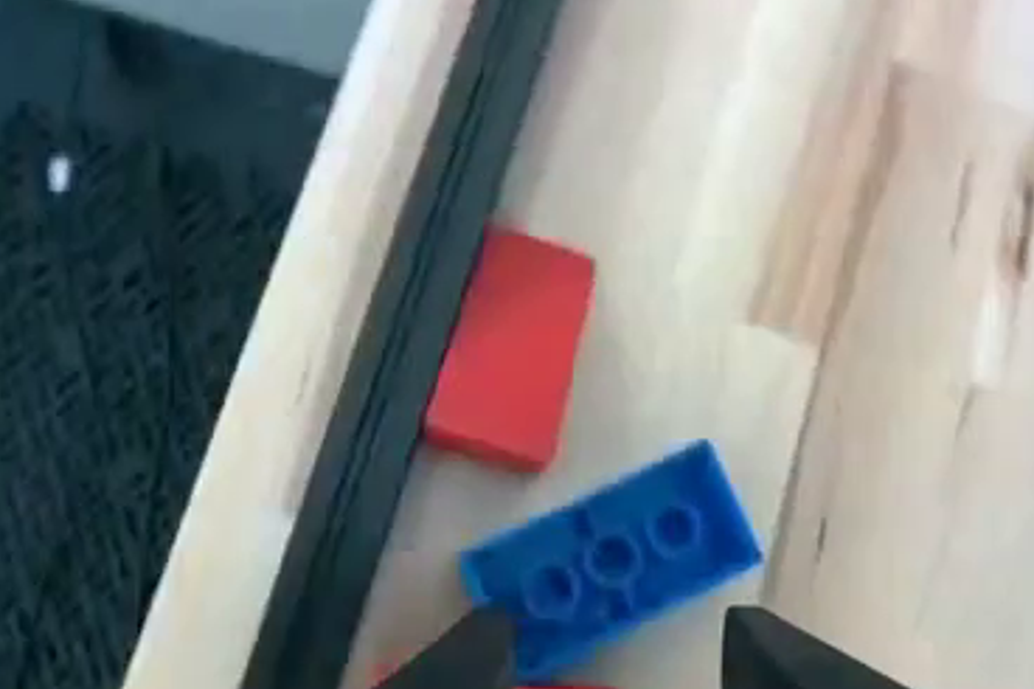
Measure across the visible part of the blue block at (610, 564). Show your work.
Physical size: about 3.2 cm
Endpoints: (579, 497), (639, 625)
Size in the image = sqrt((639 - 579)^2 + (625 - 497)^2) = 141 px
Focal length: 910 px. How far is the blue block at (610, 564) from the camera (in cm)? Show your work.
Depth = focal length * physical size / size in the image = 910 * 3.2 / 141 = 20.7 cm
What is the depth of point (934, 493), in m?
0.246
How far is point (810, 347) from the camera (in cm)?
24.5
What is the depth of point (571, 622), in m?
0.206
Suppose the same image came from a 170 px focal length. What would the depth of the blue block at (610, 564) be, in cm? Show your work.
Depth = focal length * physical size / size in the image = 170 * 3.2 / 141 = 3.9 cm
